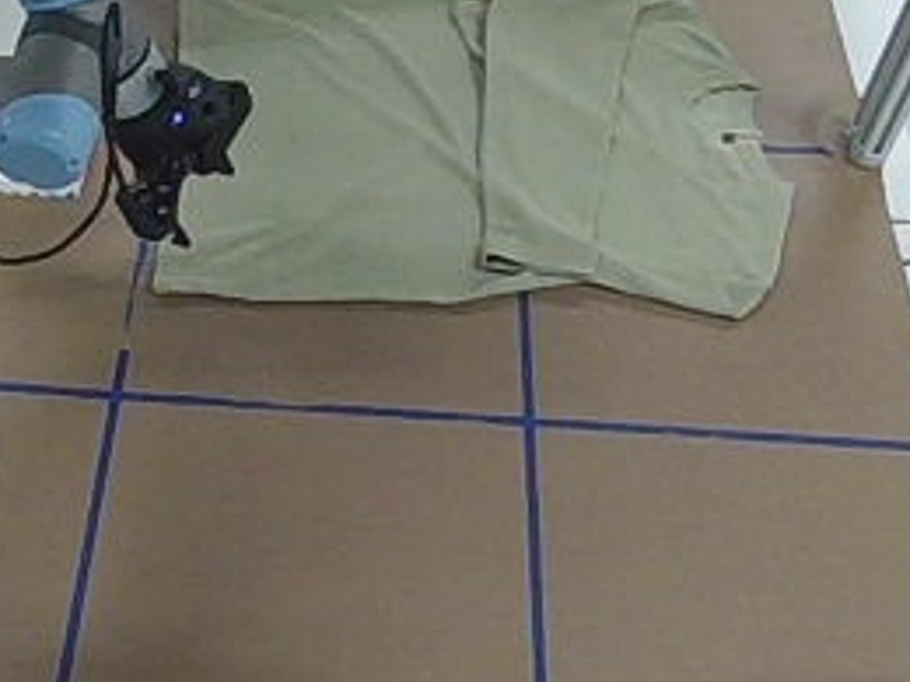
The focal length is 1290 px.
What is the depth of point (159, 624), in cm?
111.0
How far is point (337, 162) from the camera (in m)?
1.445
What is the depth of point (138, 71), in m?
1.056
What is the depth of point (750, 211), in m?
1.393
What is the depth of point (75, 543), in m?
1.156
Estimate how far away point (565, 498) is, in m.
1.186
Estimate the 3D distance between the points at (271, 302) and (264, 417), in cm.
14.5
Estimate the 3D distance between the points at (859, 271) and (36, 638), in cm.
91.1
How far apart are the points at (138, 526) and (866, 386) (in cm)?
71.8
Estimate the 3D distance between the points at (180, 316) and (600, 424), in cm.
42.8
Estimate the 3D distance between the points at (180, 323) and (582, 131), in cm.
52.0
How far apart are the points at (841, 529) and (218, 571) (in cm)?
56.4
